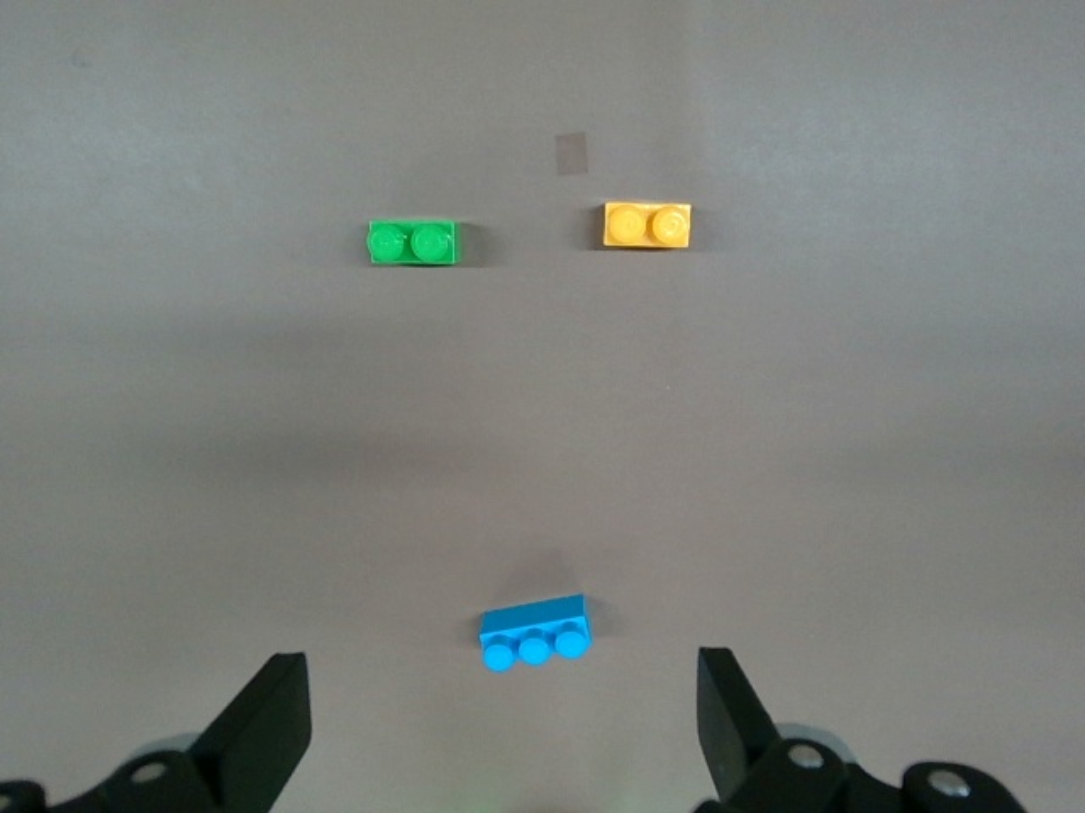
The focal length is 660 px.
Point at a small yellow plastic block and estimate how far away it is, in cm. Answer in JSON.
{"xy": [634, 224], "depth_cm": 47.9}
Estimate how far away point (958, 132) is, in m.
0.49
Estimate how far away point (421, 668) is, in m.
0.63
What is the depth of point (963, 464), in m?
0.57
